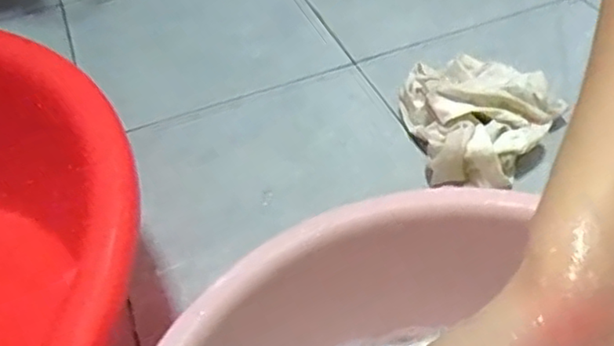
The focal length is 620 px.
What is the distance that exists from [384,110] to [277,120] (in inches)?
4.40

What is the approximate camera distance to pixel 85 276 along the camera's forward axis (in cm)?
53.7

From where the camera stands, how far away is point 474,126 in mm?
547

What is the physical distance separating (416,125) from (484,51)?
0.164 meters

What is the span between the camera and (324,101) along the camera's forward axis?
0.668 metres

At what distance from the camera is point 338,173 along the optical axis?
59.7cm

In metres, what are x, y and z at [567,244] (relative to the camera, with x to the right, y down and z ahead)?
(0.097, 0.027, 0.232)

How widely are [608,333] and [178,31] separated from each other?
660mm

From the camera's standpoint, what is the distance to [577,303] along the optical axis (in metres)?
0.225

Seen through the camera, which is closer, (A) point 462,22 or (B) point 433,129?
(B) point 433,129

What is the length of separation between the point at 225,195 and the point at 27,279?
0.184 m

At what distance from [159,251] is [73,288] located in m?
0.082

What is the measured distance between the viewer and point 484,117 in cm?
57.1

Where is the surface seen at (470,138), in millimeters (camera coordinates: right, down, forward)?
(143, -30, 544)

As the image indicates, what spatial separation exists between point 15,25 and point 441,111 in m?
0.523

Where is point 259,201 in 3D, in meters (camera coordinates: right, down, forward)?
(-0.044, 0.026, 0.577)

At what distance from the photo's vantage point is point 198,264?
1.765 feet

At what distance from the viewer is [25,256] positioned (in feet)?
1.718

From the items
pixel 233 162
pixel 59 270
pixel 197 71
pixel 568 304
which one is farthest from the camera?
pixel 197 71

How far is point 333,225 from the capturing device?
0.368 meters

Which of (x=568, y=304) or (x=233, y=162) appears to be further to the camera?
(x=233, y=162)

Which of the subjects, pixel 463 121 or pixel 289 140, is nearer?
pixel 463 121

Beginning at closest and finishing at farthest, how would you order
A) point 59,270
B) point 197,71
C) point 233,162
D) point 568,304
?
point 568,304 < point 59,270 < point 233,162 < point 197,71
